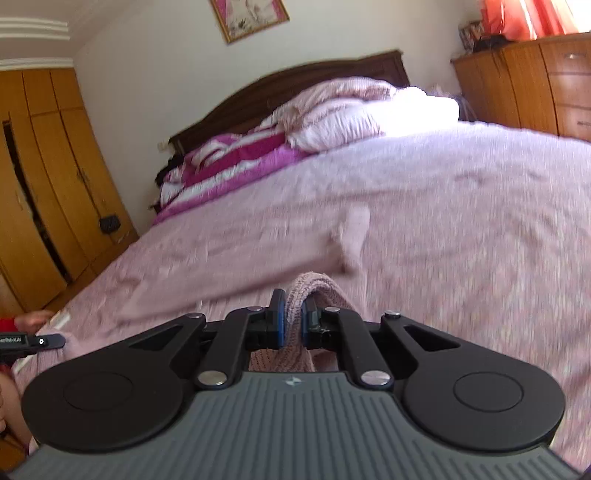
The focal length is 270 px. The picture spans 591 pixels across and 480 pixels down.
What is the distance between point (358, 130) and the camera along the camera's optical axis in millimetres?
1285

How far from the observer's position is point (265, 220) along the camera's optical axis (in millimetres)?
620

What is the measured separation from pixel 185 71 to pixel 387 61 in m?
1.74

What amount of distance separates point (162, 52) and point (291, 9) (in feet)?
4.04

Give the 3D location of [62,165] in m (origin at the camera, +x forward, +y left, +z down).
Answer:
(1.829, 2.170, -0.628)

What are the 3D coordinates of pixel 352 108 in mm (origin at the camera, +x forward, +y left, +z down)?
(1314, -298, -646)

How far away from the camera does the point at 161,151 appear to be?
7.676 feet

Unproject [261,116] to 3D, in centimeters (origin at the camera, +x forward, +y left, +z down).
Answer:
(211.1, 28.1, -95.3)

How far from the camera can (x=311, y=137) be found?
1.30m

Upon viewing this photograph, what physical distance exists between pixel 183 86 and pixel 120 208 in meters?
1.44

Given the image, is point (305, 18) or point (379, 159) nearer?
point (379, 159)

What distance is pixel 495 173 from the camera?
0.40m

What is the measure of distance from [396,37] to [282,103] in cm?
115.4

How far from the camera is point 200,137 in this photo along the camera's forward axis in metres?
2.22

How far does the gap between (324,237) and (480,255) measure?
8.64 inches

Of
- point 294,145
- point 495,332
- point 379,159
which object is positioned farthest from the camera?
point 294,145

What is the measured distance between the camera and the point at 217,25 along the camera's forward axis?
183.3 centimetres

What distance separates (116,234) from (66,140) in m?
1.13

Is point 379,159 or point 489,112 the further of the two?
point 489,112

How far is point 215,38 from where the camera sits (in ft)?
6.20

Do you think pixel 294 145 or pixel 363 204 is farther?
pixel 294 145

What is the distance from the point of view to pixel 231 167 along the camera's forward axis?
1.78m

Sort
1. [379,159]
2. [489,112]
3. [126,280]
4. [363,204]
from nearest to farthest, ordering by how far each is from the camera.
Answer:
[363,204]
[126,280]
[379,159]
[489,112]
